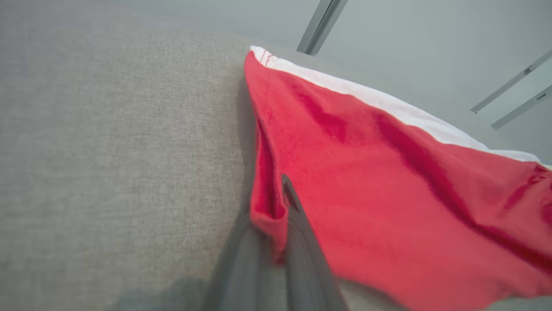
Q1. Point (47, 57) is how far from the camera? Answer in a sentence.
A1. The range from the camera to point (47, 57) is 10.5 cm.

